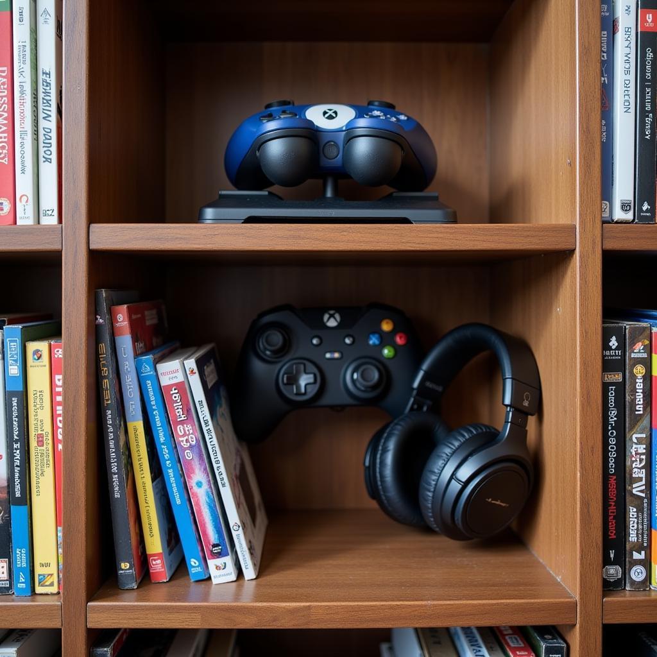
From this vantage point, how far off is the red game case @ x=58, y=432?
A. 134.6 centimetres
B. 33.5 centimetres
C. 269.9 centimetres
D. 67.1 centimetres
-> D. 67.1 centimetres
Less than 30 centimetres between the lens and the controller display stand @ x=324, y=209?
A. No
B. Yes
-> A. No
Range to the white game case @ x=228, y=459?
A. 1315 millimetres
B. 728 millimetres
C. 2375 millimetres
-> B. 728 millimetres
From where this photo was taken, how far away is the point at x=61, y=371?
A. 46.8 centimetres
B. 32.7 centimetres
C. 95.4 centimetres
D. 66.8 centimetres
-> D. 66.8 centimetres
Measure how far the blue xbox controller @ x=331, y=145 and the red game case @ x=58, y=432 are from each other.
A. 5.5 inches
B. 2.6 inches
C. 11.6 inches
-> C. 11.6 inches
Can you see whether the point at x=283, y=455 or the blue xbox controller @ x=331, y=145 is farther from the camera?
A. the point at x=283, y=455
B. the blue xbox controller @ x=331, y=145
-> A. the point at x=283, y=455
